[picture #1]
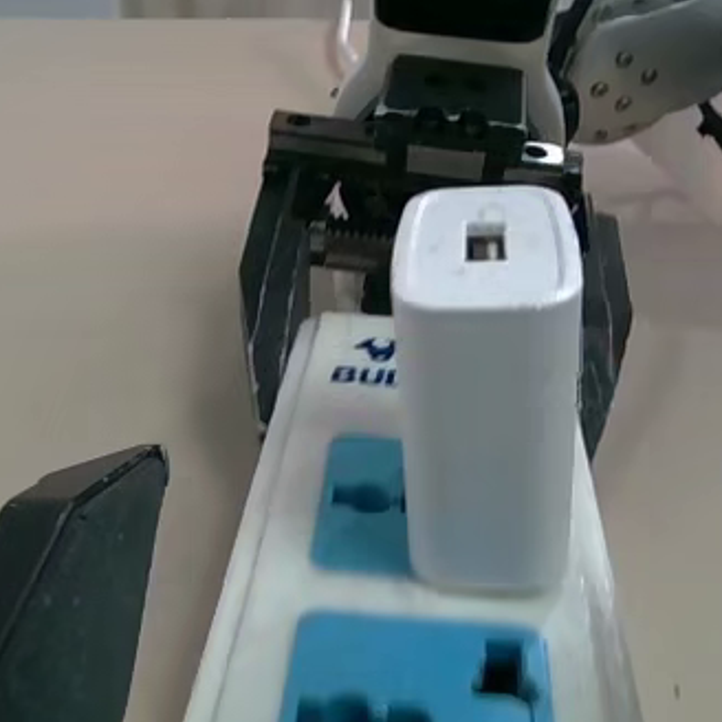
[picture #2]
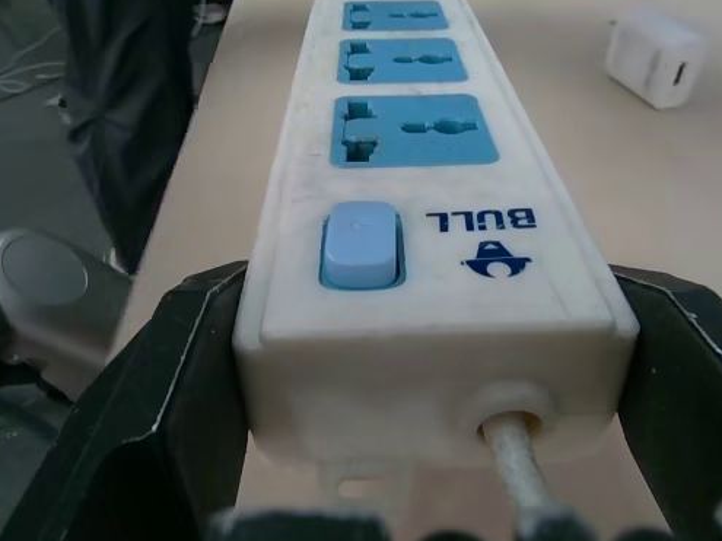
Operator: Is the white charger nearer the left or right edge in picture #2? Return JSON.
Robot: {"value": "right"}
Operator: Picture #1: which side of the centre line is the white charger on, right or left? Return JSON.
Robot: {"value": "right"}
